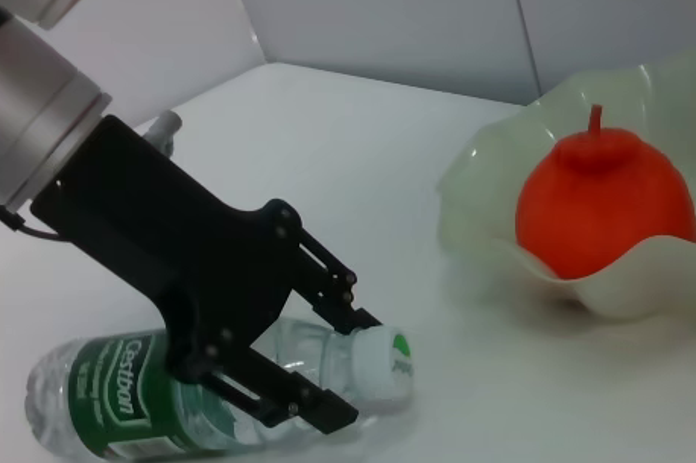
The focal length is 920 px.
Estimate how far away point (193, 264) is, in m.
0.331
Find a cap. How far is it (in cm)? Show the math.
Location: (383, 371)
Opposite edges: (382, 327), (382, 401)
Span in pixels = 401 − 327 = 74 px
True span ≈ 3.2 cm
Depth = focal length × true span / span in pixels = 920 × 3.2 / 74 = 39.8 cm
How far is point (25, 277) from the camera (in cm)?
67.8
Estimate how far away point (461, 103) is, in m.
0.718
